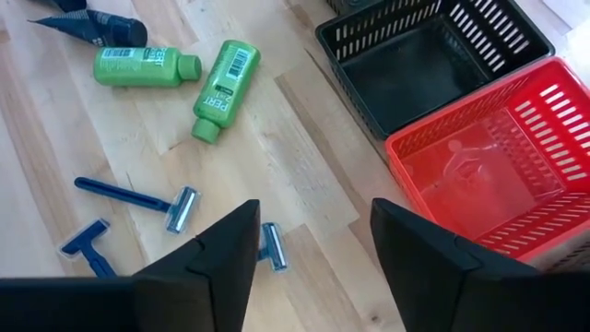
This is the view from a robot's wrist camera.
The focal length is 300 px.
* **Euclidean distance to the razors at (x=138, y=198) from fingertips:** 9 inches
